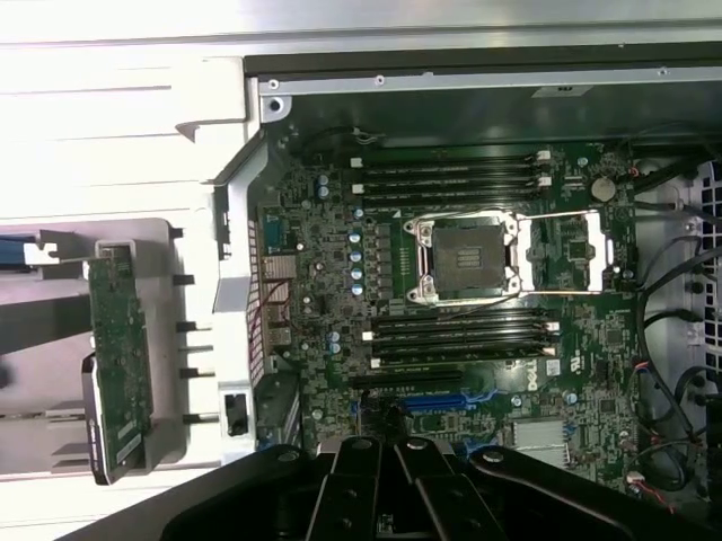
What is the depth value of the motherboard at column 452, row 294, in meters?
0.360m.

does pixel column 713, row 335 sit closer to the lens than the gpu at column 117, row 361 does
No.

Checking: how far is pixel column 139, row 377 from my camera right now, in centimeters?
33.9cm.

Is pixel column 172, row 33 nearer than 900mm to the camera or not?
Yes.

